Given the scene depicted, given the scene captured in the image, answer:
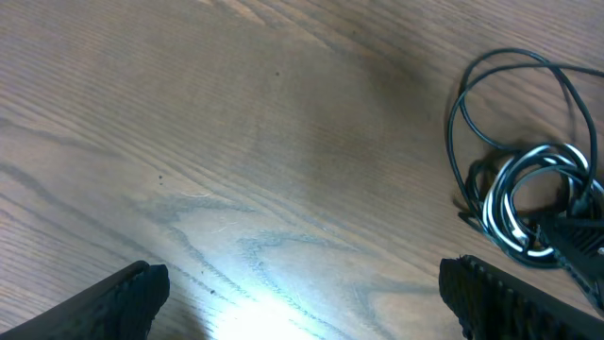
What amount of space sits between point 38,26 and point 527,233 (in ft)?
1.75

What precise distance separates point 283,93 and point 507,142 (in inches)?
9.15

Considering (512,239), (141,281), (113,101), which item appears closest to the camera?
(141,281)

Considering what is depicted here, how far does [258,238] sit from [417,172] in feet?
0.56

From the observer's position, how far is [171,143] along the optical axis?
306 mm

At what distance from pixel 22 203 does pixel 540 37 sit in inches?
21.87

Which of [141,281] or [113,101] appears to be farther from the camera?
[113,101]

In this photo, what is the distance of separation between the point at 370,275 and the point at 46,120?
0.36 meters

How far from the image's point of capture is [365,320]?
287 millimetres

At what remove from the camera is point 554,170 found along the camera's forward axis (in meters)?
0.30

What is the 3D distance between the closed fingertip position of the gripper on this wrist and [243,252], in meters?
0.21

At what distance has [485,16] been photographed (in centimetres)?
32.4

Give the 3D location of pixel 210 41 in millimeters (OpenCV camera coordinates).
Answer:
(-98, -135, 319)

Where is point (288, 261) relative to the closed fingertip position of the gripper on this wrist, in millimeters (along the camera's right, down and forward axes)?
(-14, 53, 198)

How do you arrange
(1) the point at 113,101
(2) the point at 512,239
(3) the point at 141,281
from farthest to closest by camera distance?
(1) the point at 113,101, (2) the point at 512,239, (3) the point at 141,281

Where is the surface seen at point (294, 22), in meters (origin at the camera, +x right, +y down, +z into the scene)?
(-0.010, -0.156, 0.322)

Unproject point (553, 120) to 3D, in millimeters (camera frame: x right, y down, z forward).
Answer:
(256, -51, 311)

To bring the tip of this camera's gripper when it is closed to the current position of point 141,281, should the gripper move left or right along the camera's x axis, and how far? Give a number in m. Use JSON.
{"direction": "left", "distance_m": 0.046}

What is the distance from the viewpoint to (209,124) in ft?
1.01

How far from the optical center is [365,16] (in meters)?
0.32

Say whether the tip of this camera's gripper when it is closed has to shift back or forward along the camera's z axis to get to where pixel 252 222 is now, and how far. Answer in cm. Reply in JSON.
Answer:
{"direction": "forward", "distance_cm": 20.2}

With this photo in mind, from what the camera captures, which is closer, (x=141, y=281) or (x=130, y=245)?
(x=141, y=281)

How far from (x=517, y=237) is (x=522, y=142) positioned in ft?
0.32

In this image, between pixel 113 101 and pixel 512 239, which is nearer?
pixel 512 239

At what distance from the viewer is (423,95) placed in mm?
313

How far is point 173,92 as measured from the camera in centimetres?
31.2

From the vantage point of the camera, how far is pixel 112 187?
0.985ft
